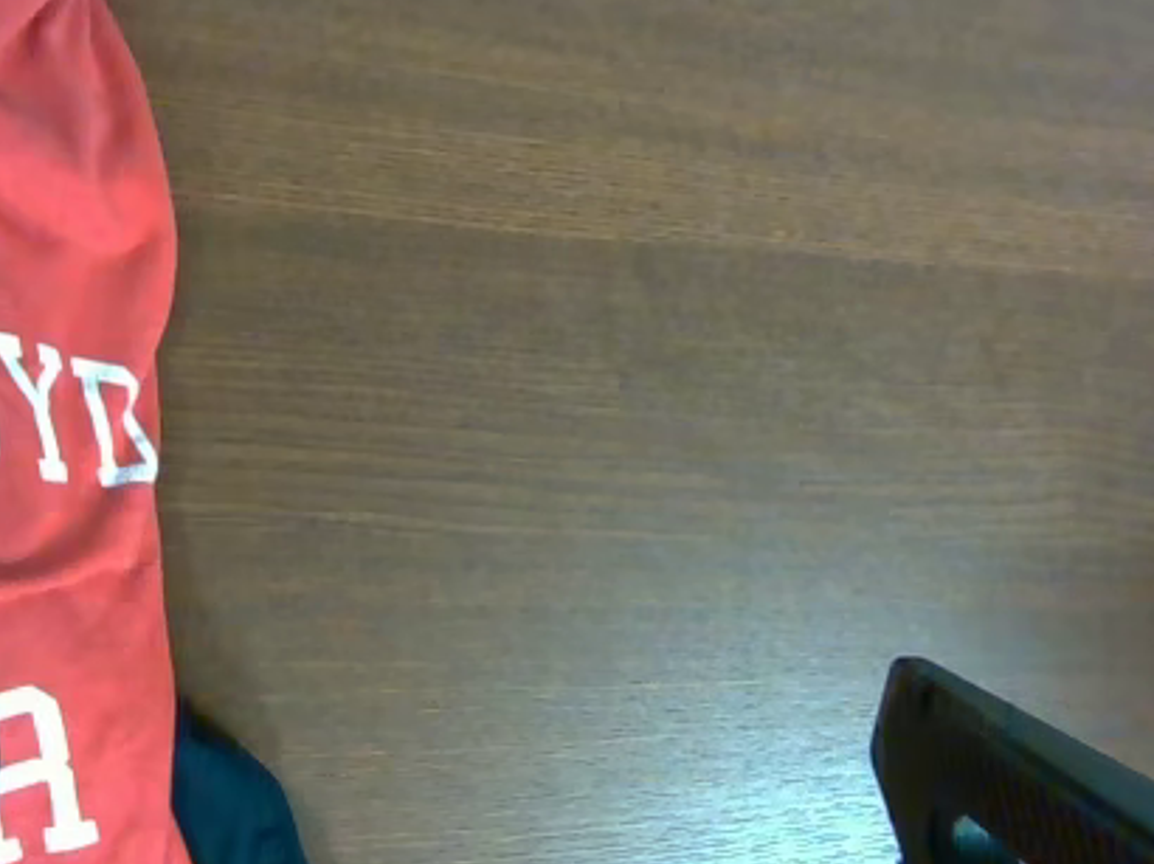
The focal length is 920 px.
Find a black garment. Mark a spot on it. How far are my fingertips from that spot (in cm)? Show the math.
Where the fingertips would meet: at (432, 714), depth ≈ 9.5 cm
Black garment: at (229, 800), depth ≈ 28.3 cm
Ahead = object depth - fingertip depth = 28.3 - 9.5 = 18.8 cm
Right of the fingertips ≈ -6.5 cm
Down from the fingertips ≈ 9.4 cm
Straight-line distance = sqrt(ahead^2 + right^2 + down^2) = sqrt(18.8^2 + (-6.5)^2 + 9.4^2) = 22.0 cm
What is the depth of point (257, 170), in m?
0.300
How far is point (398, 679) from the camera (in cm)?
30.6
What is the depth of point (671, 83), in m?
0.329
